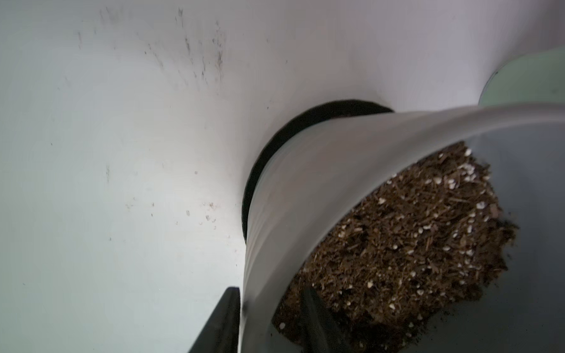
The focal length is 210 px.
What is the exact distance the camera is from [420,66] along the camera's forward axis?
241mm

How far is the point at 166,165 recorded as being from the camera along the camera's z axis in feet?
0.714

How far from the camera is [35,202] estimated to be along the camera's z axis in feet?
0.668

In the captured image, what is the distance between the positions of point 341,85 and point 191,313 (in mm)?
308

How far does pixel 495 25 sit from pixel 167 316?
0.492 metres

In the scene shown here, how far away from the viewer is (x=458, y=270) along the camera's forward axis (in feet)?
0.556

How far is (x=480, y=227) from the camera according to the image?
16.3cm

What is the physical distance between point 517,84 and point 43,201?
1.631ft

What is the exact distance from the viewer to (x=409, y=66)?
239mm

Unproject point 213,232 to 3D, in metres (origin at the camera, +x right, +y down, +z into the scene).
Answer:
(-0.080, 0.060, 0.242)

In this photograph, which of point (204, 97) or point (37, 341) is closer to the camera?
point (204, 97)

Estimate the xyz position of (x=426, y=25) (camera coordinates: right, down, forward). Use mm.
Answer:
(152, -149, 233)

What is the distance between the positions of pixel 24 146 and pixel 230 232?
215 millimetres

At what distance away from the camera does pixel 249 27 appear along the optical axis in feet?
0.672

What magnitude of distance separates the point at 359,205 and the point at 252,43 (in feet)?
0.572

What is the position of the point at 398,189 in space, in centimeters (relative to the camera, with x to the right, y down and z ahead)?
(8.0, 0.8, 15.1)

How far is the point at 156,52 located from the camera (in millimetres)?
195

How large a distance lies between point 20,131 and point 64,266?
0.138 m

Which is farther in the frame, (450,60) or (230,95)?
(450,60)

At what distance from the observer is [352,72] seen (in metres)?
0.230

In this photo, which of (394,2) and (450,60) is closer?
(394,2)
